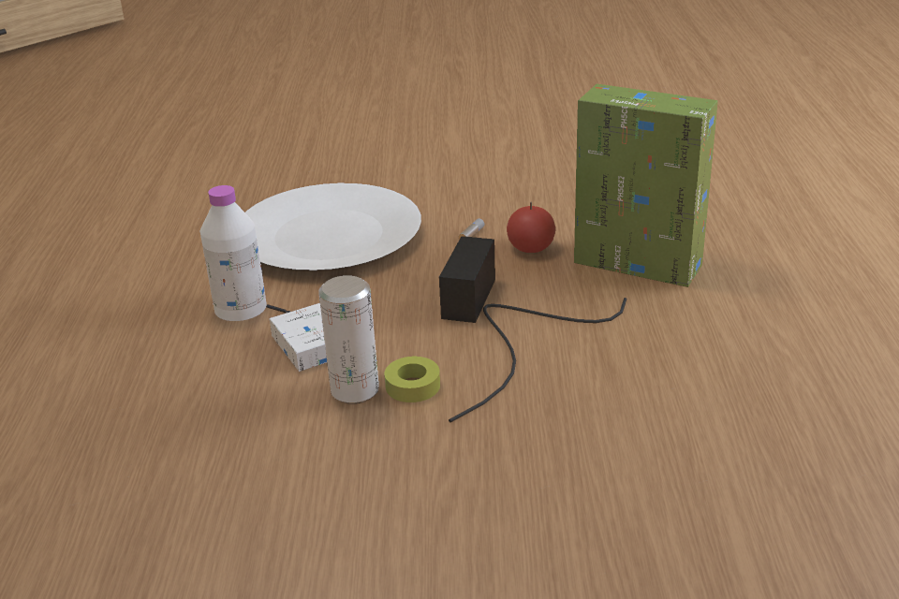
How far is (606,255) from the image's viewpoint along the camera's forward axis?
1.368m

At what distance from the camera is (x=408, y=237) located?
56.58 inches

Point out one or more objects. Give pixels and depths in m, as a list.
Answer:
- battery [473, 228]: 1.465 m
- box [301, 336]: 1.226 m

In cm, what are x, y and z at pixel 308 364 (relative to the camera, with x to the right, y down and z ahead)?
(-15.9, 7.4, 121.3)

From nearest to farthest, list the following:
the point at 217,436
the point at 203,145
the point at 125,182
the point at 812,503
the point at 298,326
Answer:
the point at 812,503 → the point at 217,436 → the point at 298,326 → the point at 125,182 → the point at 203,145

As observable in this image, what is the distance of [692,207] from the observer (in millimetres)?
1278

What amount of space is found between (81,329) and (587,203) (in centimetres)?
64.3

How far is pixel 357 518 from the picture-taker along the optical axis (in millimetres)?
1003

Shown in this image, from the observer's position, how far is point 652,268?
134.6 centimetres

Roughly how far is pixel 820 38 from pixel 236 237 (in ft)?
4.551

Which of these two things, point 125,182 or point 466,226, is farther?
point 125,182

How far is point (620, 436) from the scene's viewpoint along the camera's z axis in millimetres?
1091

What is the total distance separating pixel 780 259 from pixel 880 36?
976mm

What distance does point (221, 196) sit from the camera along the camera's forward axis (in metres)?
1.242

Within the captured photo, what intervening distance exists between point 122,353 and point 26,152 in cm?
69.5

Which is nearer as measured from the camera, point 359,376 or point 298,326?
point 359,376

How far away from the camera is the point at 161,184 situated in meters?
1.658

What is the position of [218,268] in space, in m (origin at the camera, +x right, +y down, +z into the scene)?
(-0.274, -0.037, 1.273)
